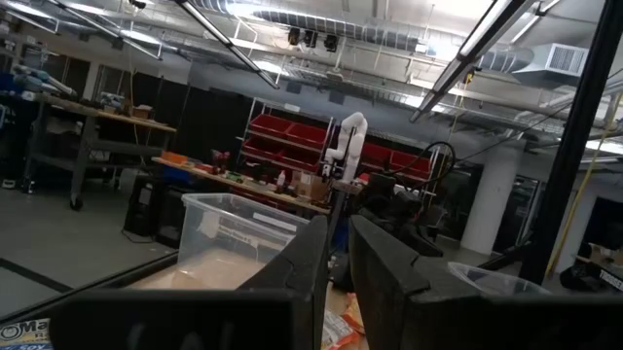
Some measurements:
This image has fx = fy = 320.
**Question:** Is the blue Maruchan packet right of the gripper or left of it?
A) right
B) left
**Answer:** B

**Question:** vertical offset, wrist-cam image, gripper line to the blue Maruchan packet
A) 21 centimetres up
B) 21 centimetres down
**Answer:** B

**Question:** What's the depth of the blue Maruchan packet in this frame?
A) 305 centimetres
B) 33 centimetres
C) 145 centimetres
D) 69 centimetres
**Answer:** B

